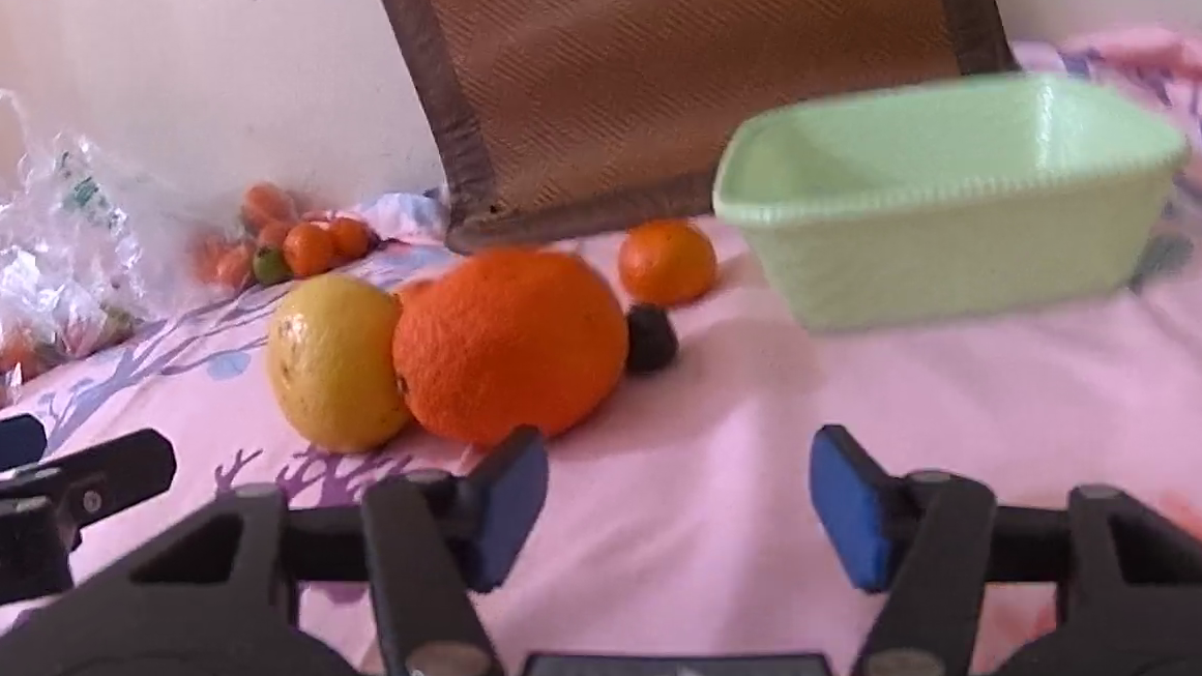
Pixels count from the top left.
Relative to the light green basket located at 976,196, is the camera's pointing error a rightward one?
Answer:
No
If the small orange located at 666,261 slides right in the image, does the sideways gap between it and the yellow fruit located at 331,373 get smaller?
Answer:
No
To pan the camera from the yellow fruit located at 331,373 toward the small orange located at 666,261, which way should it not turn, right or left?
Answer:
Left
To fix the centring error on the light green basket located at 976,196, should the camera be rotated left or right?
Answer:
Right
